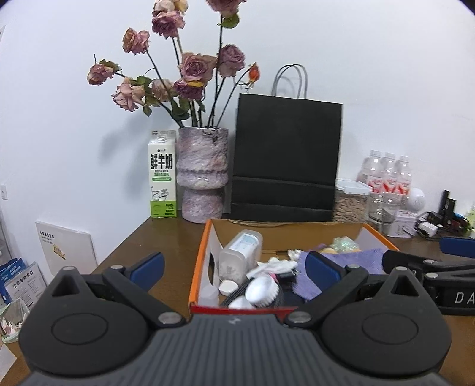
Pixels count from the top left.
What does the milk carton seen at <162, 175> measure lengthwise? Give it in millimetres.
234 mm.
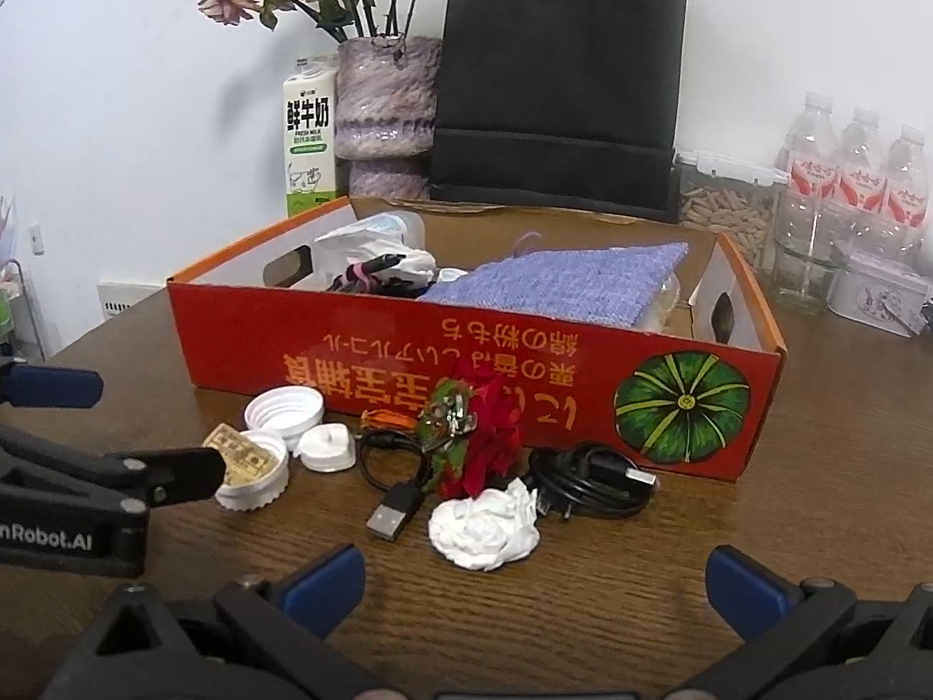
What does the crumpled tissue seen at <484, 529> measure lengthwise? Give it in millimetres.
41 mm.
